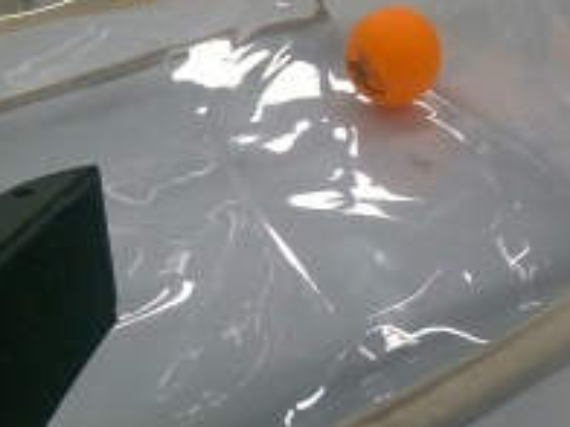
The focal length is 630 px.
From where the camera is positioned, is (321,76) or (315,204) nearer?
(315,204)

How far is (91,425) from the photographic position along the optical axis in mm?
166

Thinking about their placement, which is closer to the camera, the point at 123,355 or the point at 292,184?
the point at 123,355

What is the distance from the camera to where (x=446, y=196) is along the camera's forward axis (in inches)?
8.52

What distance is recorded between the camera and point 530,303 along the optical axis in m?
0.175

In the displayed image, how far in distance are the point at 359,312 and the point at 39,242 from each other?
0.117m

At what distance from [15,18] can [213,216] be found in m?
0.225

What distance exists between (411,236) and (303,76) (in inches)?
5.00

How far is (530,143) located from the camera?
235 mm

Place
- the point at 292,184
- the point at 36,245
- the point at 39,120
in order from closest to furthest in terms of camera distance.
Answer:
the point at 36,245, the point at 292,184, the point at 39,120

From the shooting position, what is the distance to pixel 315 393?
0.535 ft

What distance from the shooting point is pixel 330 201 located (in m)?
0.224

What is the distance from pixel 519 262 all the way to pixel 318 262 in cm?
6.2

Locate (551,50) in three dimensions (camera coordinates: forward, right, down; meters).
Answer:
(0.296, 0.132, -0.081)

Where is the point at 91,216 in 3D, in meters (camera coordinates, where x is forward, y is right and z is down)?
(0.091, -0.027, 0.000)

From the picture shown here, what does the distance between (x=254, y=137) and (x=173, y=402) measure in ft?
0.409

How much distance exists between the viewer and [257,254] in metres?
0.207

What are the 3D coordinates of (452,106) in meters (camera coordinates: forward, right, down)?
(0.264, 0.072, -0.047)

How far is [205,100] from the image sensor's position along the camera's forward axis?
11.54 inches

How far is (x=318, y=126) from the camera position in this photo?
0.868 feet

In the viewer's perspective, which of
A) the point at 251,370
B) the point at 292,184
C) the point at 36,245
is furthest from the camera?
the point at 292,184

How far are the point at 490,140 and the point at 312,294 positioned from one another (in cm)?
10.2

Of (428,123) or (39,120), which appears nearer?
(428,123)
